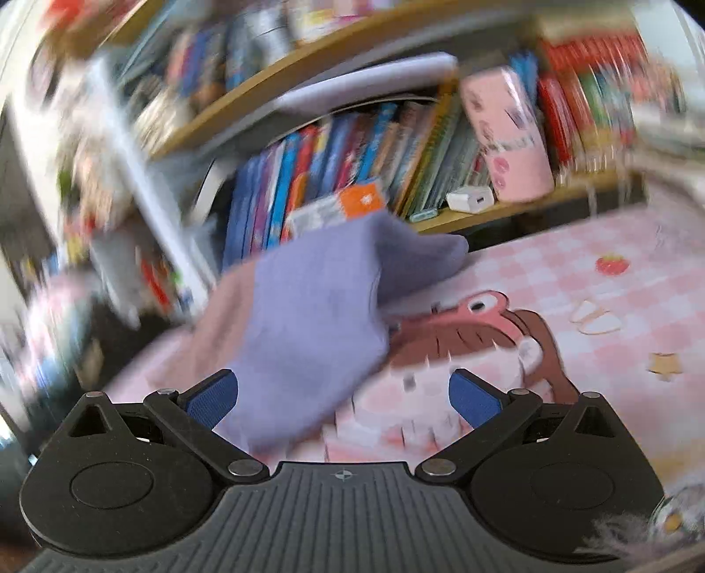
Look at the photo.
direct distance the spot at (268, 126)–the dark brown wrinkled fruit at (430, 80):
not found
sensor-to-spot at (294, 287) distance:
351mm
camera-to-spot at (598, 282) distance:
224mm
